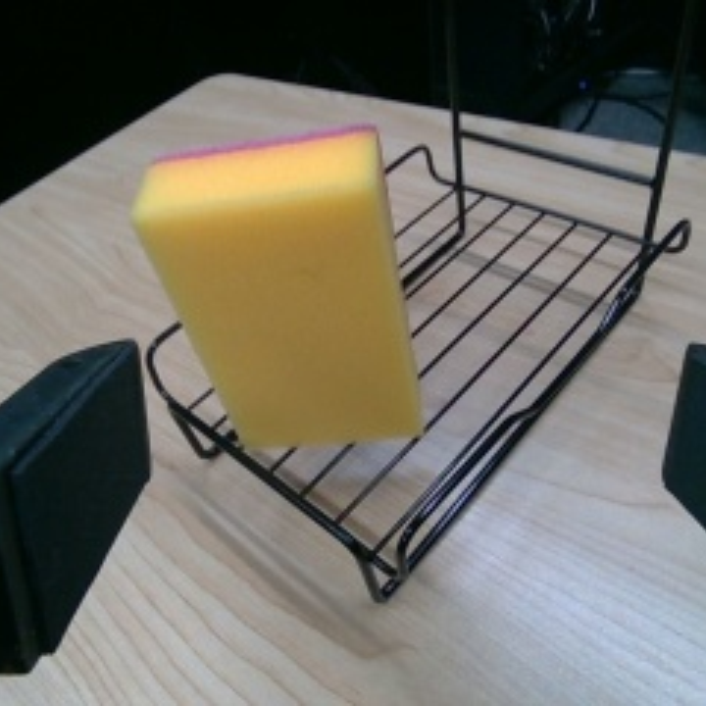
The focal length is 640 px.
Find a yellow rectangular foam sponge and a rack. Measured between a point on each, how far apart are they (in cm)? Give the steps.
Yellow rectangular foam sponge: pixel (263, 213), depth ≈ 16.9 cm
Rack: pixel (522, 272), depth ≈ 34.0 cm
Offset in the image plane ≈ 11.3 cm
Depth offset = 34.0 - 16.9 = 17.1 cm
Distance = √(offset in the image plane² + depth offset²) = √(11.3² + 17.1²) = 20.5 cm
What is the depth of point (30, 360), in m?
0.370
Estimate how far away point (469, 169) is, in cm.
41.9
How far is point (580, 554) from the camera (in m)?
0.230
